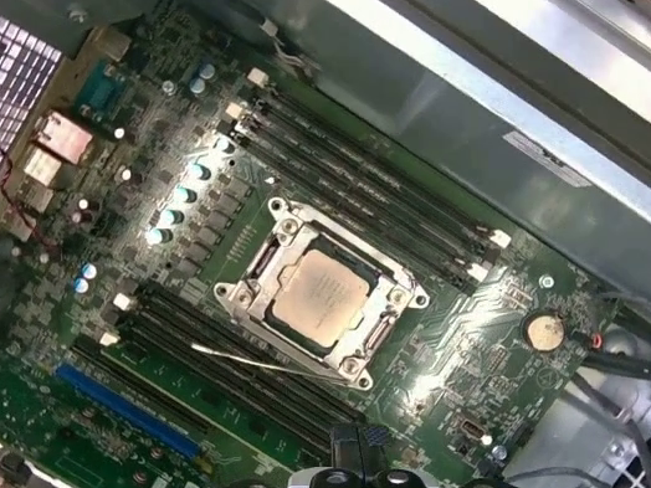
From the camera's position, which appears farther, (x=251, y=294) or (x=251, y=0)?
(x=251, y=294)

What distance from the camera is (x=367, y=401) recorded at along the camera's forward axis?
279mm

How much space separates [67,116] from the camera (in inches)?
9.61

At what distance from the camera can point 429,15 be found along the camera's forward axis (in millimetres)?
117

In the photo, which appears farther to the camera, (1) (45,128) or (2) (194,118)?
(2) (194,118)

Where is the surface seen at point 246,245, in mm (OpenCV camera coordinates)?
(-44, 1, 273)

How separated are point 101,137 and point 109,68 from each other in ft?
0.14

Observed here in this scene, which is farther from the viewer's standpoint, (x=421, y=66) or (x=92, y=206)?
(x=92, y=206)

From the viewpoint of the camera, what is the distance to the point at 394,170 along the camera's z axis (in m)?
0.27

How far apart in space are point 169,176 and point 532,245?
20.3 centimetres

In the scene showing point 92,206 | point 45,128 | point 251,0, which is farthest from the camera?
point 92,206

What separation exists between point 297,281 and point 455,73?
167 millimetres

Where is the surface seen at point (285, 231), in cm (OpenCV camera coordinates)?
(-2.2, -0.7, 26.8)

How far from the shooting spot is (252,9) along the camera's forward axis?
0.21 meters

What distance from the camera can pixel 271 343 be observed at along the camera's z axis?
27.6 cm

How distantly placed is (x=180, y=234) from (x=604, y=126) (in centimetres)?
21.6

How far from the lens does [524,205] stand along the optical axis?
23.4 cm

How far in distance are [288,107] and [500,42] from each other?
0.535 feet

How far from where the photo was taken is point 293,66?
0.836 ft

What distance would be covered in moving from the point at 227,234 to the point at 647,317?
0.25m

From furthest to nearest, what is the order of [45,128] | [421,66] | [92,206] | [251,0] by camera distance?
[92,206]
[45,128]
[251,0]
[421,66]

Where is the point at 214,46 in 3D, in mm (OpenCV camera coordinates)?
(-60, -106, 266)

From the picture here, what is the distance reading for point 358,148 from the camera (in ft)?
0.88
